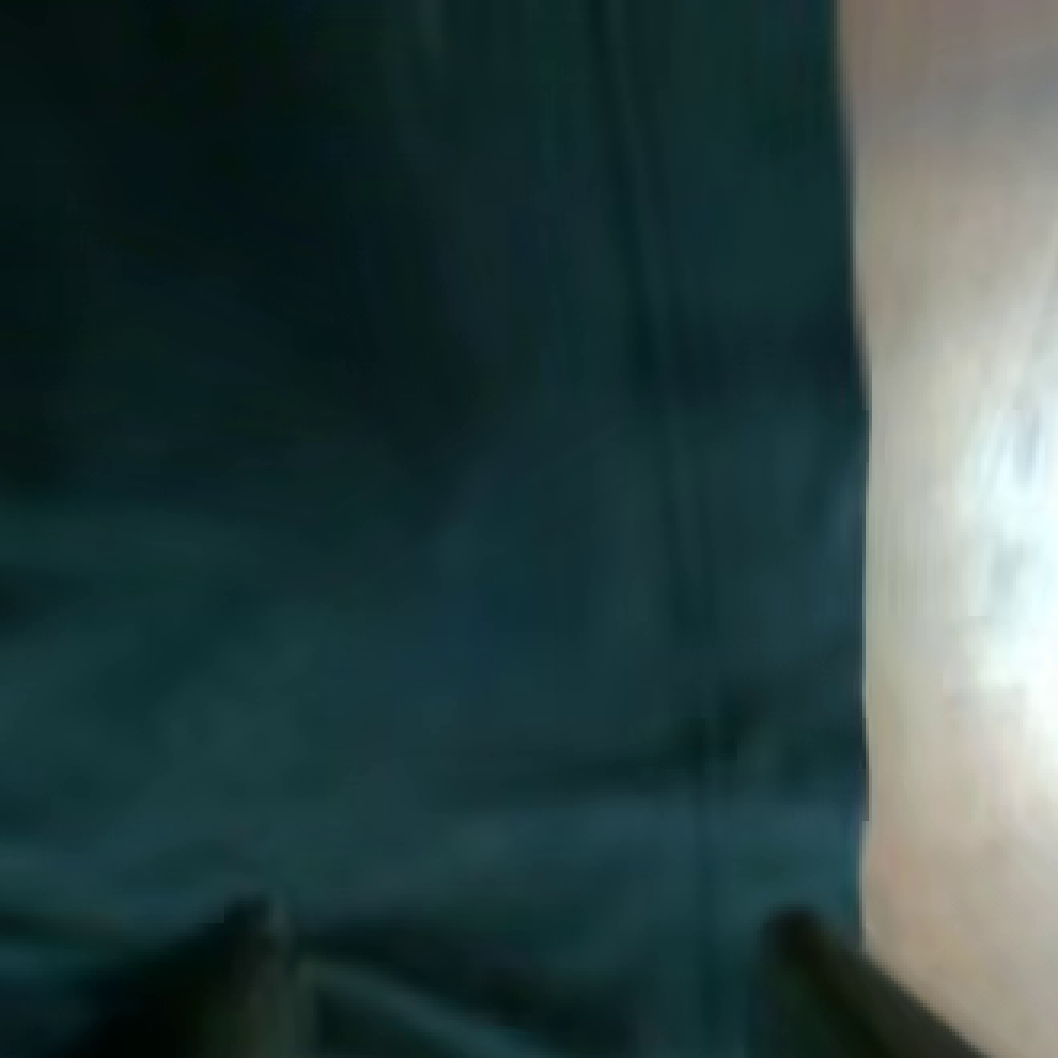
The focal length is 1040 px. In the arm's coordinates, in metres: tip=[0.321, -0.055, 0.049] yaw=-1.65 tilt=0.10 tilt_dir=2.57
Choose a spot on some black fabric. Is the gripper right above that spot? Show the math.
Black fabric: pixel (187, 421)
Going straight down, the gripper lands at: (545, 614)
Error right in the picture ≈ -0.047 m
Error up in the picture ≈ 0.027 m
Picture right, in the arm's axes = (cos(yaw), sin(yaw)) = (cos(-1.65), sin(-1.65)) = (-0.079, -0.997)
Picture up, in the arm's axes = (-sin(yaw), cos(yaw)) = (0.997, -0.079)
Move = error right × picture right + error up × picture up = -0.047 × (-0.079, -0.997) + 0.027 × (0.997, -0.079) = (0.031, 0.045) m
Target = tip + move = (0.321, -0.055) + (0.031, 0.045) = (0.352, -0.010) m
Length of the move = √(0.031² + 0.045²) = 0.055 m
Lined up (within 0.02 m)? 0.055 ≥ 0.02, so no
